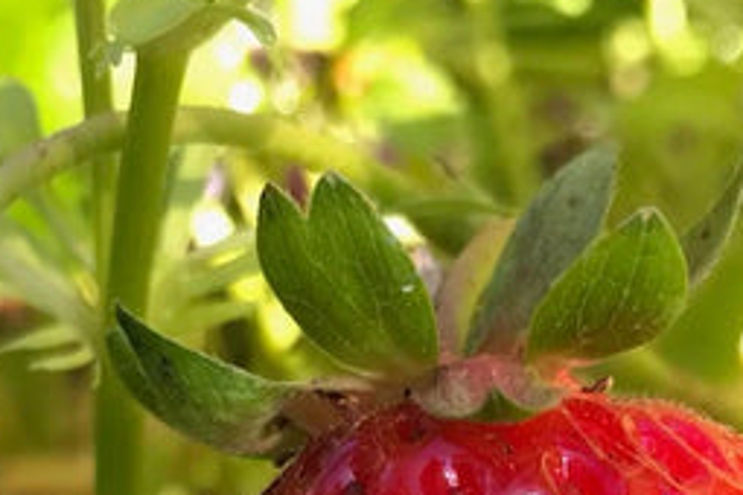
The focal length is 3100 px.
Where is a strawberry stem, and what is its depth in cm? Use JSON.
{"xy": [112, 397], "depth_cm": 19.2}
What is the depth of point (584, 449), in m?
0.158
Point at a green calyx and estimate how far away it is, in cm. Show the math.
Position in the image: (447, 336)
Endpoints: (126, 382), (726, 237)
Size in pixels = sqrt((726 - 126)**2 + (382 - 237)**2) = 617 px
True size ~ 3.1 cm
Distance from the camera = focal length * true size / size in pixels = 3100 * 3.1 / 617 = 15.6 cm
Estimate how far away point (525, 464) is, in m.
0.157
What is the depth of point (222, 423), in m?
0.159
